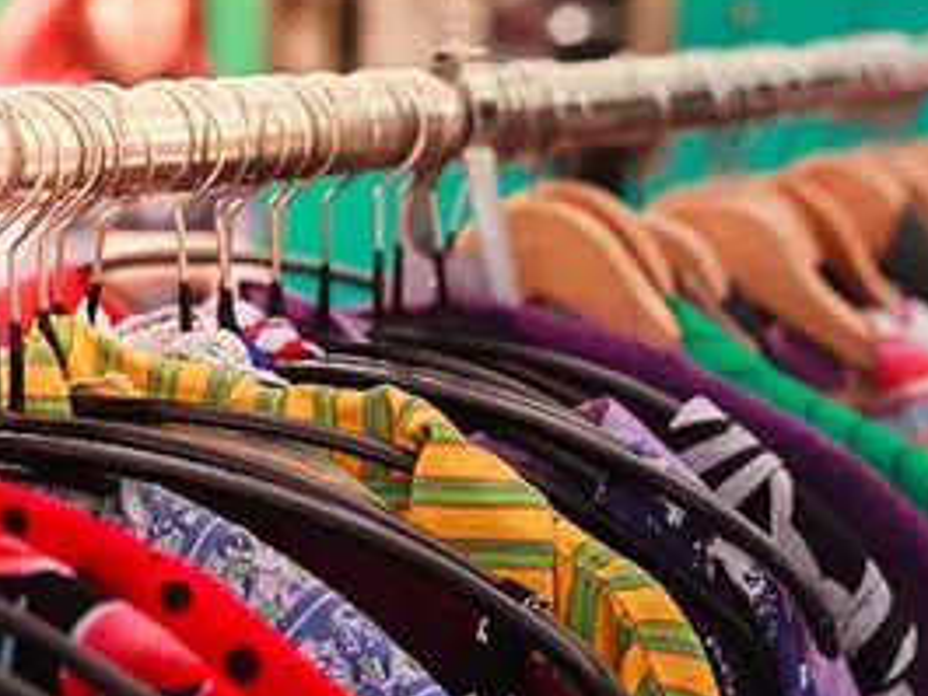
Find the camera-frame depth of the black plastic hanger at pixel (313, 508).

102.1 centimetres

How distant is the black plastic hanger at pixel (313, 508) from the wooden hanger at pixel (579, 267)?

38.9 centimetres

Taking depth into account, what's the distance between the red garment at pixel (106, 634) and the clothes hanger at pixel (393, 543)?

12.0 centimetres

